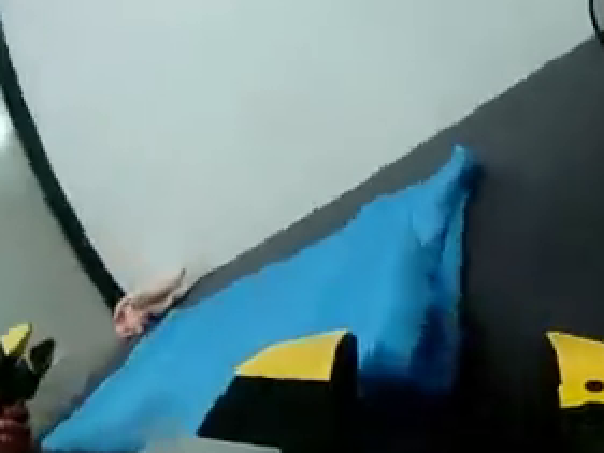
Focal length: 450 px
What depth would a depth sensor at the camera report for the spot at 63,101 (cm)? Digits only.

110.0

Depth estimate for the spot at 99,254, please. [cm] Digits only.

124.9

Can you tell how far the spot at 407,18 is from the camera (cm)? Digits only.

67.6

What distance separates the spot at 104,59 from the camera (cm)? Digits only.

98.2

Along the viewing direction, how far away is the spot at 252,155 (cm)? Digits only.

90.1

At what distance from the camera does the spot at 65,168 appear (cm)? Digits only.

118.8

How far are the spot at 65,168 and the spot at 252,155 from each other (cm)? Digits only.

66.4

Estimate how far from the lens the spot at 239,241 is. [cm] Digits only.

100.3

